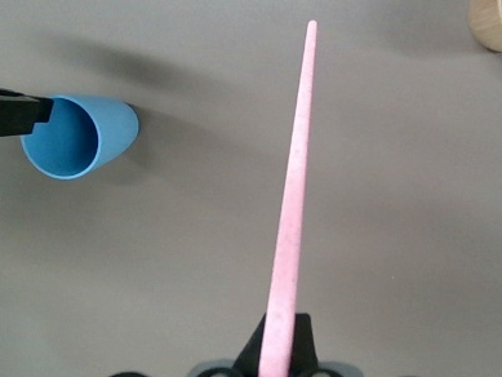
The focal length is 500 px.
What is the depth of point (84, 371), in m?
0.626
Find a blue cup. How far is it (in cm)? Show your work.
Pixel: (66, 154)
Edges: (22, 137), (136, 137)
Apparent span = 136 - 22 = 114 px
True span ≈ 10.7 cm
Distance = focal length · true span / apparent span = 500 · 10.7 / 114 = 46.9 cm
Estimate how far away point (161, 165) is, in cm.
56.2
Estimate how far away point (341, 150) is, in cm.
53.7
